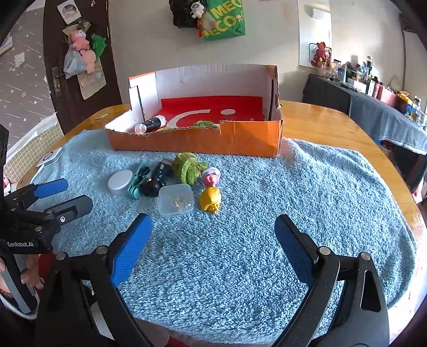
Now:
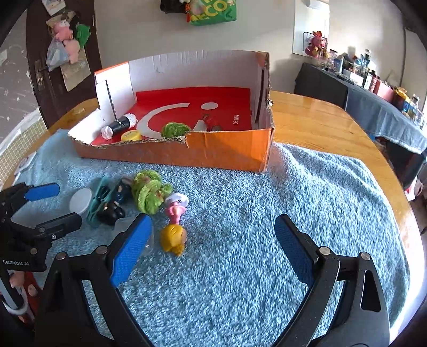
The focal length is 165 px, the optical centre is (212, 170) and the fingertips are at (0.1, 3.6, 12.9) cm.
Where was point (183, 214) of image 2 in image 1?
[217, 183]
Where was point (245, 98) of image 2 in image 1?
[258, 105]
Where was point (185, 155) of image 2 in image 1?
[215, 143]
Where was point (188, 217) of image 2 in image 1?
[220, 187]
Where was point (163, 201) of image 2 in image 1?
[200, 174]
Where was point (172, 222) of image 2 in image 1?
[209, 186]
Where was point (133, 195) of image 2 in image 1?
[174, 170]
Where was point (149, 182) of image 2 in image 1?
[190, 158]
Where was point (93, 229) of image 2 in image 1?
[133, 200]
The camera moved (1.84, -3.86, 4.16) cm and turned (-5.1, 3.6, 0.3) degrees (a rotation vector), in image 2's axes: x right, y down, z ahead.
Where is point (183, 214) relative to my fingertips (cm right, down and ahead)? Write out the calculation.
Same point in image 1: (217, 183)
Lens distortion: small
Without the rotation = (217, 183) rotated by (5.1, -3.6, -0.3) degrees = (207, 168)
Parallax in y = 168 − 214 = -46 px
Pixels from centre = 168 − 170 = -2 px
Depth = (focal length × move down − pixels from centre × move ahead) ÷ parallax = (165 × (-3.86) − (-2) × 4.16) ÷ (-46) = (-636.9 − (-8.32)) ÷ (-46) = -628.58 ÷ (-46) = 13.7 cm
Right of the camera ≈ -2.5 cm
Down from the camera ≈ 3.8 cm
Offset = (right, down, depth) − fingertips = (-2.5, 3.8, 13.7) − (0.1, 3.6, 12.9) = (-2.6, 0.2, 0.8) cm
Between the fingers? maybe
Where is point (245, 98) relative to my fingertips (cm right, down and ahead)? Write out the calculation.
Same point in image 1: (258, 105)
Lens distortion: small
Without the rotation = (258, 105) rotated by (5.1, -3.6, -0.3) degrees = (248, 88)
Parallax in y = 88 − 98 = -10 px
Pixels from centre = 88 − 170 = -82 px
Depth = (focal length × move down − pixels from centre × move ahead) ÷ parallax = (165 × (-3.86) − (-82) × 4.16) ÷ (-10) = (-636.9 − (-341.12)) ÷ (-10) = -295.78 ÷ (-10) = 29.6 cm
Right of the camera ≈ 6.4 cm
Down from the camera ≈ -14.0 cm
Offset = (right, down, depth) − fingertips = (6.4, -14.0, 29.6) − (0.1, 3.6, 12.9) = (6.3, -17.6, 16.7) cm
Between the fingers? no
